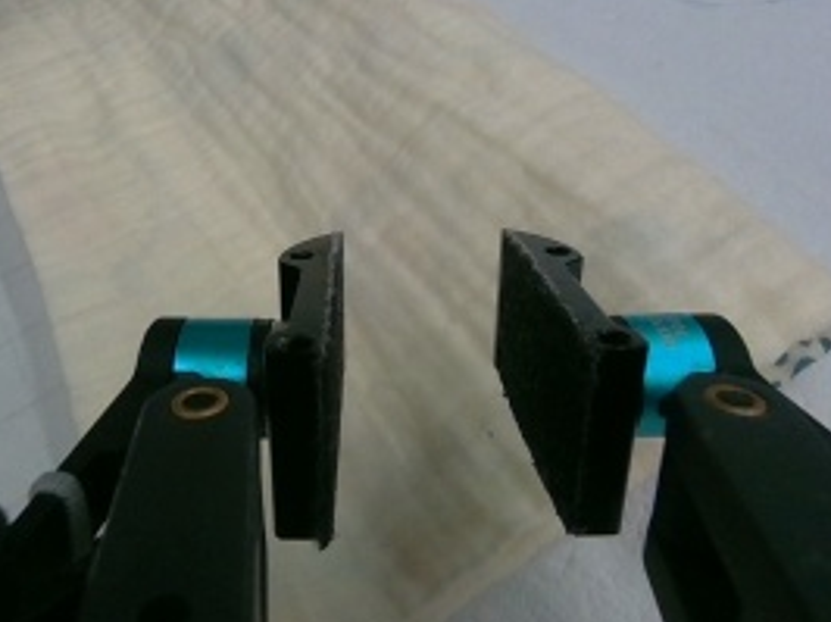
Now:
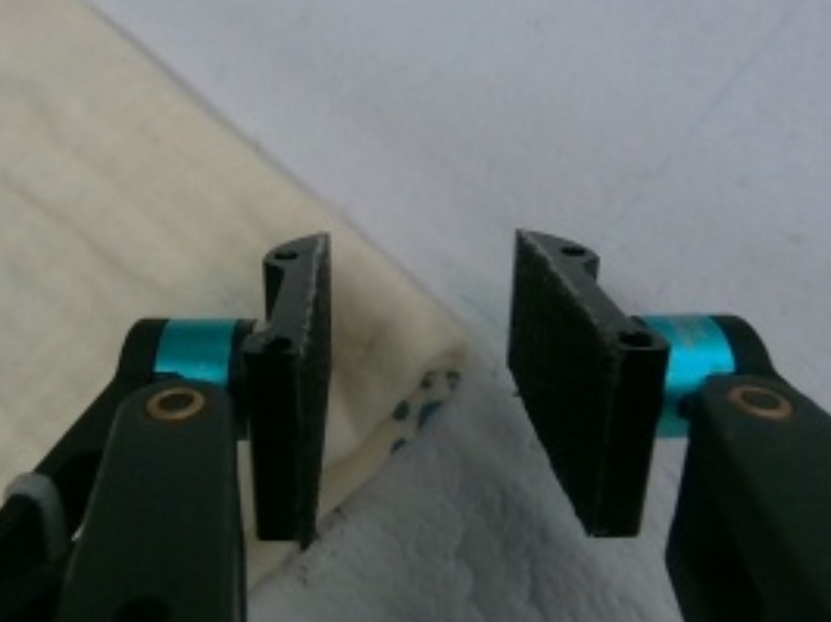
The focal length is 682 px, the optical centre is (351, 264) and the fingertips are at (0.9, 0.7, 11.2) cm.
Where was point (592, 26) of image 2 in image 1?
out of view
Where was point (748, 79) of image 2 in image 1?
out of view
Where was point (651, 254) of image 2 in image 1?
out of view
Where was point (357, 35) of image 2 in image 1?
[707, 82]
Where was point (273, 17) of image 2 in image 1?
[633, 57]
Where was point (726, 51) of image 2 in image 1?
out of view
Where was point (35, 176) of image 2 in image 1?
[479, 115]
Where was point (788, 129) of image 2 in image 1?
out of view
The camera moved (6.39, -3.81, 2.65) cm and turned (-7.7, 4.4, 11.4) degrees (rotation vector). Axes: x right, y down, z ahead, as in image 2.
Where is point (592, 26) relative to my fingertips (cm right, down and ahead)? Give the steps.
Match in image 1: out of view, so can't triangulate
Depth by eye ≈ 13.8 cm
Right of the camera = (x - centre x) · depth / focal length = (592 - 351) · 13.8 / 682 = 4.9 cm
Down from the camera = (y - centre y) · depth / focal length = (26 - 264) · 13.8 / 682 = -4.8 cm
Offset = (right, down, depth) - fingertips = (4.9, -4.8, 13.8) - (0.9, 0.7, 11.2) = (4.0, -5.5, 2.6) cm
Is that point where the fingertips would close? no
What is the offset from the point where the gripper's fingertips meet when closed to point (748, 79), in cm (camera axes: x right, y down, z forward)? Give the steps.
Match in image 1: out of view, so can't triangulate
Depth by eye ≈ 12.8 cm
Right of the camera = (x - centre x) · depth / focal length = (748 - 351) · 12.8 / 682 = 7.5 cm
Down from the camera = (y - centre y) · depth / focal length = (79 - 264) · 12.8 / 682 = -3.5 cm
Offset = (right, down, depth) - fingertips = (7.5, -3.5, 12.8) - (0.9, 0.7, 11.2) = (6.6, -4.2, 1.6) cm
Is that point where the fingertips would close? no
